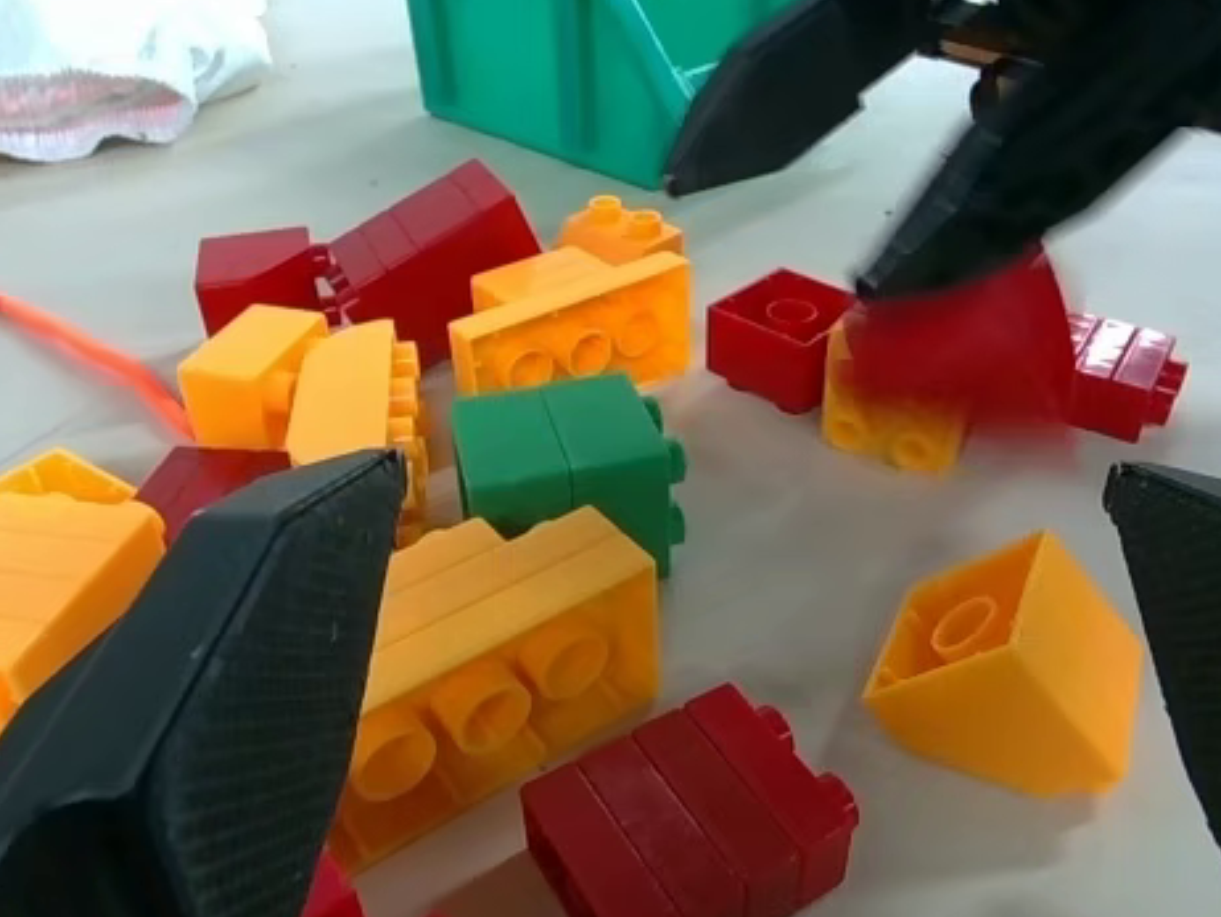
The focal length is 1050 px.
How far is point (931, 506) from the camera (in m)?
0.228
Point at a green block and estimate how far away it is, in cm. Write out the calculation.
Pixel: (511, 463)
Endpoints: (459, 471), (563, 455)
Size in pixels = √((563 − 459)² + (471 − 455)²) = 105 px
Physical size ≈ 1.8 cm
Depth = focal length × physical size / size in pixels = 1050 × 1.8 / 105 = 18.0 cm
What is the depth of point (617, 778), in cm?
14.8
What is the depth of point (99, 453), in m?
0.242
